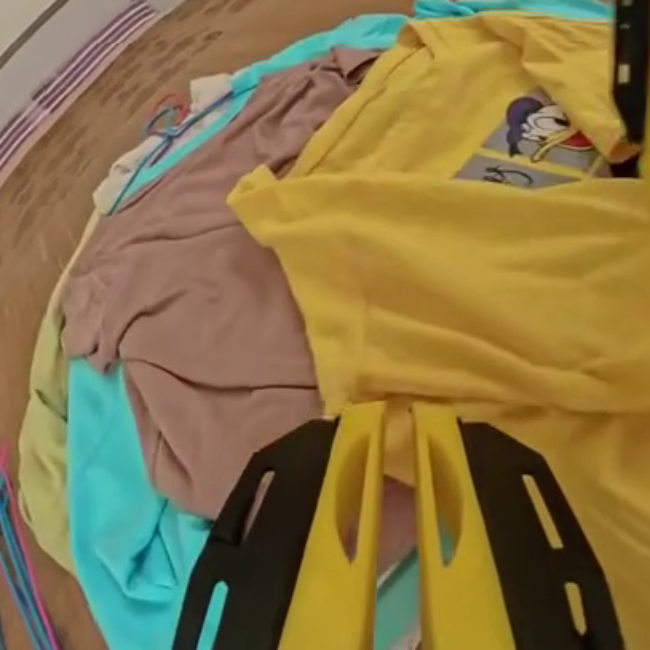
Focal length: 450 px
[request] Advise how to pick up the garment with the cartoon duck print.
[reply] Pinch a loose fold and lift gently
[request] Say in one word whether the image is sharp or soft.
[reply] Soft
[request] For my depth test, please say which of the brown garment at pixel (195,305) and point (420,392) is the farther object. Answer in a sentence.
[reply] Comparing how far the brown garment at pixel (195,305) and point (420,392) are from the camera, the farther is the brown garment at pixel (195,305).
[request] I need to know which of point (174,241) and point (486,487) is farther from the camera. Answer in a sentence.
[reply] As for point (174,241) and point (486,487), the farther away is point (174,241).
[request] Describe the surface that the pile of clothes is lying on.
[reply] The clothes are piled on a brown surface.
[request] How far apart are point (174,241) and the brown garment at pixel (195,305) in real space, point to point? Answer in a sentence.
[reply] In the real scene, point (174,241) and the brown garment at pixel (195,305) are separated by 11.7 cm, point to point.
